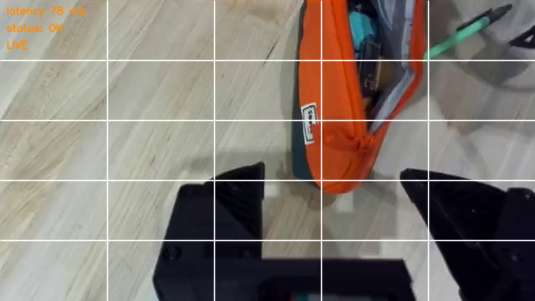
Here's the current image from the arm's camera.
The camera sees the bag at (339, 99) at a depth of 10.0 inches.
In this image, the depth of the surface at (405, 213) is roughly 12.6 inches.
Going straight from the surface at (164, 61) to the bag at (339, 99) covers 8.3 inches.
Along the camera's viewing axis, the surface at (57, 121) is 13.4 inches out.
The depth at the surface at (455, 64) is 13.5 inches.
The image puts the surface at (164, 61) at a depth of 13.8 inches.
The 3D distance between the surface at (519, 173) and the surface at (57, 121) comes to 20.0 inches.
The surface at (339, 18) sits 9.9 inches from the camera.
